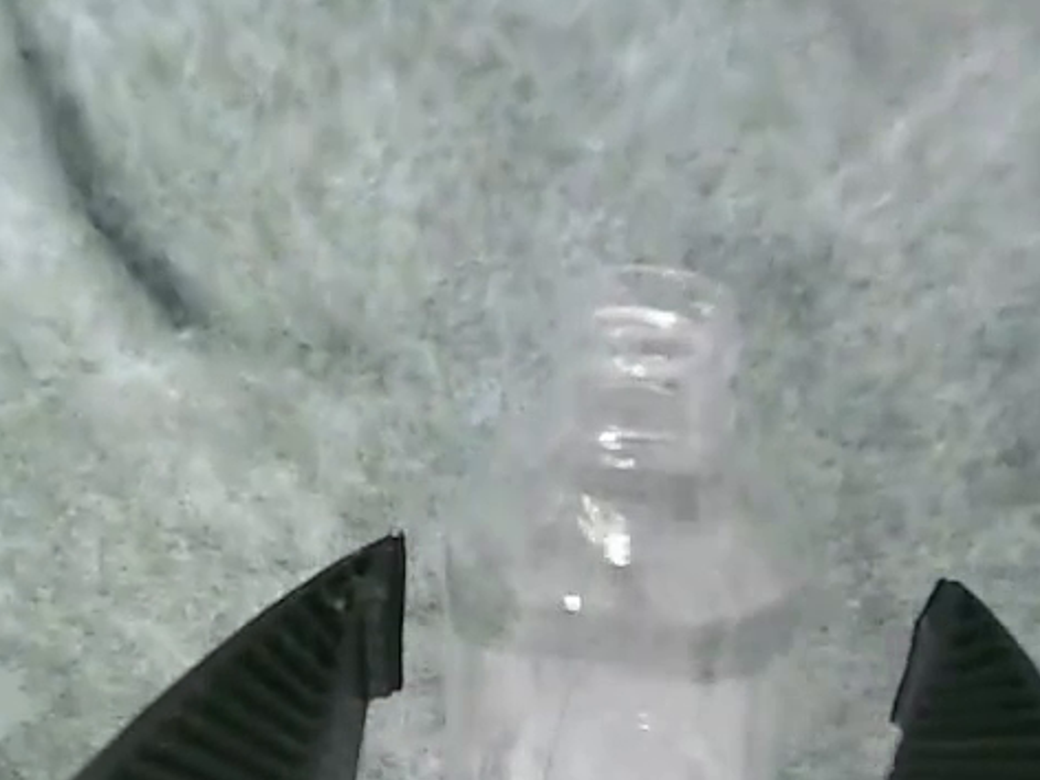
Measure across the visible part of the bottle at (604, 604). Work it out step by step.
Actual size ~ 4.8 cm
Endpoints: (448, 604), (789, 604)
Apparent size = 789 - 448 = 341 px
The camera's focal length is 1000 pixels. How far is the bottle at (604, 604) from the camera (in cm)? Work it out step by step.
Distance = focal length * actual size / apparent size = 1000 * 4.8 / 341 = 14.1 cm
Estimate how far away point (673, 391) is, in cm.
12.7
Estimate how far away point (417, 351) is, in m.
0.128
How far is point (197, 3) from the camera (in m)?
0.109
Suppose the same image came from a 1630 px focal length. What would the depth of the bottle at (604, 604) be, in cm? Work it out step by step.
Distance = focal length * actual size / apparent size = 1630 * 4.8 / 341 = 22.9 cm
